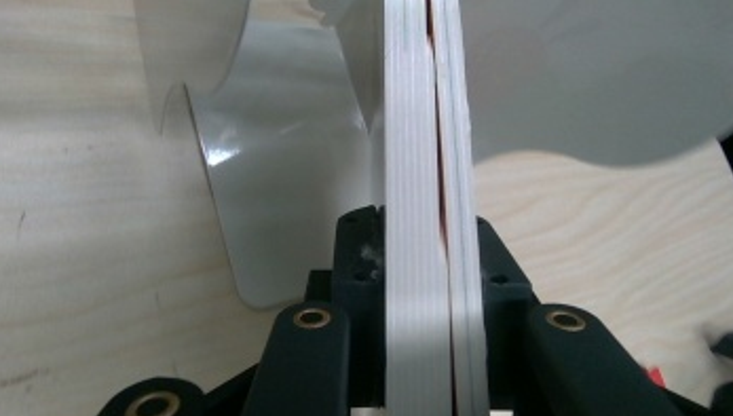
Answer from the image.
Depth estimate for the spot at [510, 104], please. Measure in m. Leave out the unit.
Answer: 0.163
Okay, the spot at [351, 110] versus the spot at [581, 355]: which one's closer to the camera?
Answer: spot at [581, 355]
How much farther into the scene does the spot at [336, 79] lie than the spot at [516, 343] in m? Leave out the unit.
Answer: 0.163
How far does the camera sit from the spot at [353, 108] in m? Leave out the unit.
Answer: 0.241
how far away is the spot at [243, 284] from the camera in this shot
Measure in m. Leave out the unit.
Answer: 0.185
